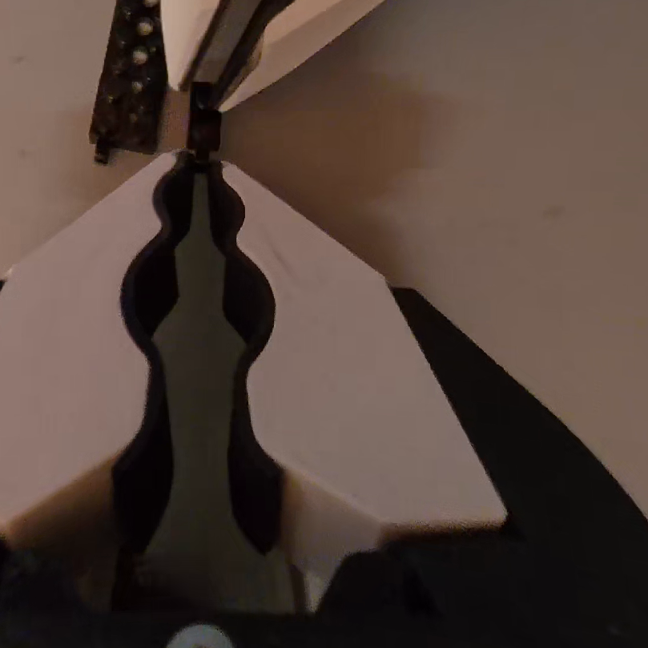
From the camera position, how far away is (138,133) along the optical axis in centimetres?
14.7

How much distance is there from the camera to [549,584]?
69 millimetres

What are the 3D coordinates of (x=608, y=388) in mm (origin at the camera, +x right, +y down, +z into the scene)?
(72, 14, 191)

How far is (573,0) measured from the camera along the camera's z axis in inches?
7.57

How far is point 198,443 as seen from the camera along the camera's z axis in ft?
0.510

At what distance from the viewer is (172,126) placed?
0.153 metres

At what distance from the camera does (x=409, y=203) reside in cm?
17.4

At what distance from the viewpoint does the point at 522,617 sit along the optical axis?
0.066 meters

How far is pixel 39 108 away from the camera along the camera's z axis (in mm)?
143

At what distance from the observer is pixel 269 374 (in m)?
0.083
